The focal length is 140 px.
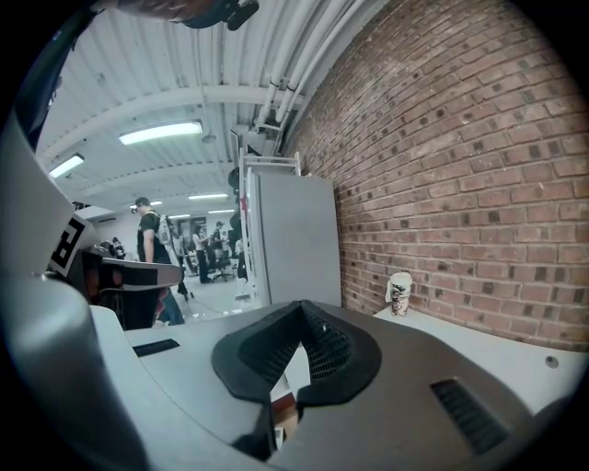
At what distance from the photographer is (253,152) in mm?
1702

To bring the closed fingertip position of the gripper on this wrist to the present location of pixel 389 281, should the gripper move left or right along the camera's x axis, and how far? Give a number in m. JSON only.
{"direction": "right", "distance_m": 0.384}

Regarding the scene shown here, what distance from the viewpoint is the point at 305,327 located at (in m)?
0.10

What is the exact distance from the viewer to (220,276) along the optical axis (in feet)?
11.51

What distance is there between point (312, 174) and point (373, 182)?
0.72m

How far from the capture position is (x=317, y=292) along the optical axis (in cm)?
83.0

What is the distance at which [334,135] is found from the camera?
887 millimetres

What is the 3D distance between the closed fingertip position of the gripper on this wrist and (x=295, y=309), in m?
0.01

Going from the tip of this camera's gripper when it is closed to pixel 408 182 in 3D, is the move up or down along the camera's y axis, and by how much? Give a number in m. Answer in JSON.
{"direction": "up", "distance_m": 0.276}

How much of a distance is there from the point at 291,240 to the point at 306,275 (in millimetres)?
229

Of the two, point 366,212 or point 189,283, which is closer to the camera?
point 366,212

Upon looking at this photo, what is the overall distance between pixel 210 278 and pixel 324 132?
419.8 cm

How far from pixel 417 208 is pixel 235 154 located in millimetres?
2625

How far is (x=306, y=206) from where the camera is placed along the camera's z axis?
2.644ft

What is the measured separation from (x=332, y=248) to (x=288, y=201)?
1.319 ft

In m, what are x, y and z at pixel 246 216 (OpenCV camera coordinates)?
(-0.479, -0.152, 1.140)

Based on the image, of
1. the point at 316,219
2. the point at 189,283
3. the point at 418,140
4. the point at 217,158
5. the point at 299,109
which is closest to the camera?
the point at 418,140

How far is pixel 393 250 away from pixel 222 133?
8.870ft

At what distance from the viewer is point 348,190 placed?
0.85 m

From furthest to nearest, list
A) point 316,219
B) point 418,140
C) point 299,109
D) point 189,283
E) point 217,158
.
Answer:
point 189,283 → point 217,158 → point 299,109 → point 316,219 → point 418,140

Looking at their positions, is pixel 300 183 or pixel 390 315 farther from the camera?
pixel 300 183

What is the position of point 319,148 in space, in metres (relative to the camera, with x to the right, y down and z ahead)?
(0.153, -0.742, 1.087)

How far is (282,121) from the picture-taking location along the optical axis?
136.0cm

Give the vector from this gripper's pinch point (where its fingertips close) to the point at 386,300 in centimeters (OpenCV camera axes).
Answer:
(38.7, 24.3, 42.7)

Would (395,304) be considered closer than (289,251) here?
Yes

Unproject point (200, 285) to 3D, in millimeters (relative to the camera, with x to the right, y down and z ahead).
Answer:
(-2610, 1317, 2982)

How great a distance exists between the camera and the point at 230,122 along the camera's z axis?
1596 mm
